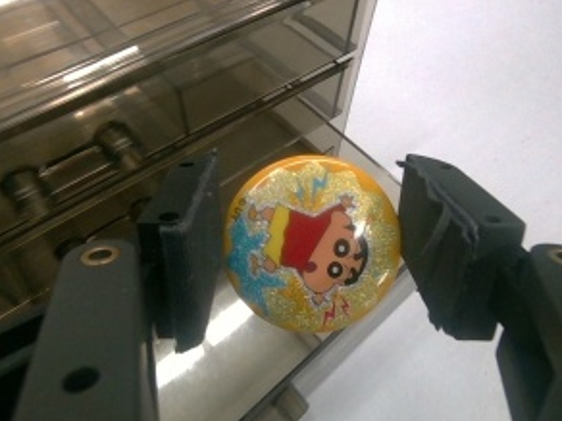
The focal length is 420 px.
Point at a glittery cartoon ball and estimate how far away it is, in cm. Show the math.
Position in the image: (312, 245)
Edge pixels: (312, 156), (312, 331)
Size in the image = 331 - 156 = 175 px
Actual size ≈ 4.4 cm
Depth = focal length × actual size / size in the image = 420 × 4.4 / 175 = 10.6 cm
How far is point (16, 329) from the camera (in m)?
0.070
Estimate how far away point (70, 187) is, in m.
0.106
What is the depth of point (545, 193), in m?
0.220
